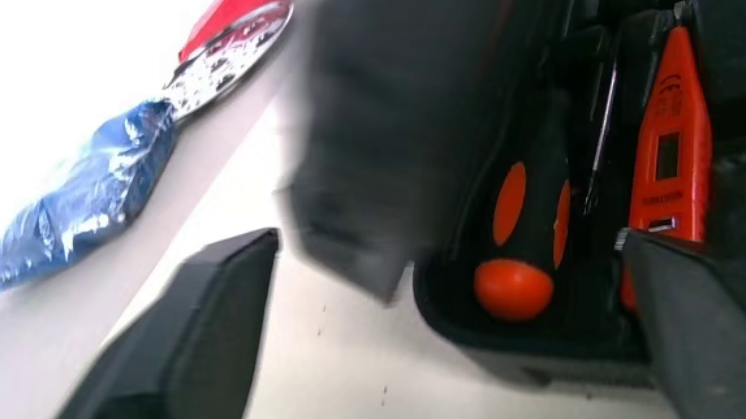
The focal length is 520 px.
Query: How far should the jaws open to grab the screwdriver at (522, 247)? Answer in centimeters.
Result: 1.9
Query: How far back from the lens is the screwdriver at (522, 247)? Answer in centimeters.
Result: 12.9
